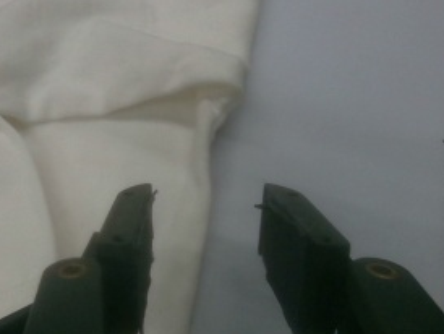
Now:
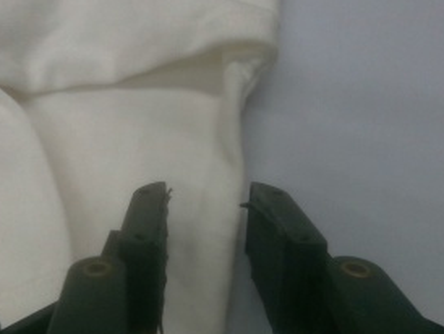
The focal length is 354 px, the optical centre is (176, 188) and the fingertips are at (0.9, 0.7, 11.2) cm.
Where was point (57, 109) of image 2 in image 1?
[52, 136]
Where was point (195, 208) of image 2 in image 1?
[167, 226]
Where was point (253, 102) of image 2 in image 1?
[222, 134]
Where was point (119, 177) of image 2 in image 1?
[102, 197]
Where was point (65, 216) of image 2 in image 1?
[53, 229]
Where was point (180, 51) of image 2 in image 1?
[160, 88]
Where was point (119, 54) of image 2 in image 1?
[107, 90]
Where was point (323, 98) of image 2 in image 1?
[284, 129]
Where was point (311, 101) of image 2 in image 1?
[274, 132]
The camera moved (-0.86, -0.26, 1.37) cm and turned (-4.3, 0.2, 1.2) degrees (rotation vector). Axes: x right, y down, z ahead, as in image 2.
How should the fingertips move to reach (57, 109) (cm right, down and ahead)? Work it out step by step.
In image 1: (52, 136)
Lens distortion: small
With the camera's turn undone = (52, 136) rotated by (4.3, -0.2, -1.2) degrees = (48, 111)
Shift in x = 48 - 57 = -9 px, too small to triangulate
Depth ~ 12.8 cm
Right of the camera = (x - centre x) * depth / focal length = (57 - 176) * 12.8 / 354 = -4.3 cm
Down from the camera = (y - centre y) * depth / focal length = (109 - 188) * 12.8 / 354 = -2.9 cm
From the fingertips = (right, down, depth) - fingertips = (-4.3, -2.9, 12.8) - (0.9, 0.7, 11.2) = (-5.2, -3.6, 1.6) cm
Would the fingertips close on that exact spot? no
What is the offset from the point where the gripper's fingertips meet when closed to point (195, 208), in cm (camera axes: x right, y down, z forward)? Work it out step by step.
In image 1: (167, 226)
Lens distortion: small
With the camera's turn undone = (167, 226) rotated by (4.3, -0.2, -1.2) degrees = (166, 199)
Shift in x = 166 - 195 = -29 px
Pixels from centre = 166 - 176 = -10 px
Depth = (focal length * move right - pixels from centre * move ahead) / shift = (354 * (-0.86) - (-10) * 1.37) / (-29) = (-304.44 - (-13.7)) / (-29) = -290.74 / (-29) = 10.0 cm
Right of the camera = (x - centre x) * depth / focal length = (195 - 176) * 10.0 / 354 = 0.5 cm
Down from the camera = (y - centre y) * depth / focal length = (208 - 188) * 10.0 / 354 = 0.6 cm
From the fingertips = (right, down, depth) - fingertips = (0.5, 0.6, 10.0) - (0.9, 0.7, 11.2) = (-0.4, -0.1, -1.2) cm
Would the fingertips close on that exact spot? yes
